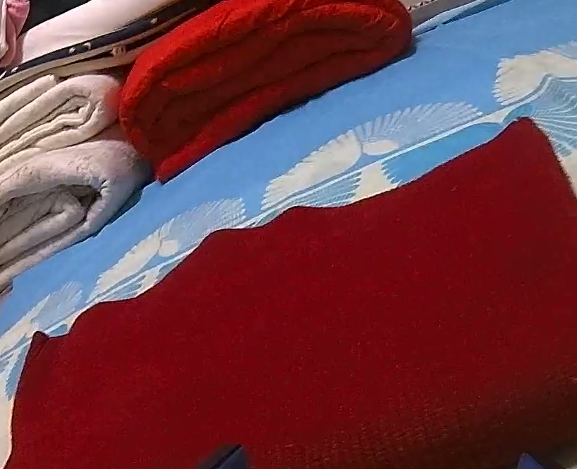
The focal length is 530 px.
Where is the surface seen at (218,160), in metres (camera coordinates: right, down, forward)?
(-0.131, -0.139, 0.971)

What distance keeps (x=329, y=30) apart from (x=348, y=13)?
4.6 centimetres

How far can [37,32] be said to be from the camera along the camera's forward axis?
107.5cm

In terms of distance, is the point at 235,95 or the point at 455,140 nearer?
the point at 455,140

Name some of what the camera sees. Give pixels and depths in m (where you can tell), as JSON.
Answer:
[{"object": "folded white blanket", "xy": [28, 175], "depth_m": 1.023}, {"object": "dark red garment", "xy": [346, 337]}, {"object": "bright red folded blanket", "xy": [261, 61], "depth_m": 0.944}]

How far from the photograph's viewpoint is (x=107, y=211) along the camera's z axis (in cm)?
104.8

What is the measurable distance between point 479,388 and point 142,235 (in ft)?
2.378

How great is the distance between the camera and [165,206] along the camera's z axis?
914 millimetres

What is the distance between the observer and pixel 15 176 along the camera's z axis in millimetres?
1030

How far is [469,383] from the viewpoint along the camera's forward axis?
0.210 m

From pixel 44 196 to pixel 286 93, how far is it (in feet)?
1.821

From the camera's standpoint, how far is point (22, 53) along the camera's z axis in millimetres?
1081

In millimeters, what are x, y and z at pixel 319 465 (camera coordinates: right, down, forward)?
(12, 103, 220)

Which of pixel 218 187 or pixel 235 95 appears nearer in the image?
pixel 218 187

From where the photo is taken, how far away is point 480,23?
0.932m

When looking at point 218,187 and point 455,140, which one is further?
point 218,187

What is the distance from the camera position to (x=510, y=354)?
211 mm

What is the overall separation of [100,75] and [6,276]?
1.711ft
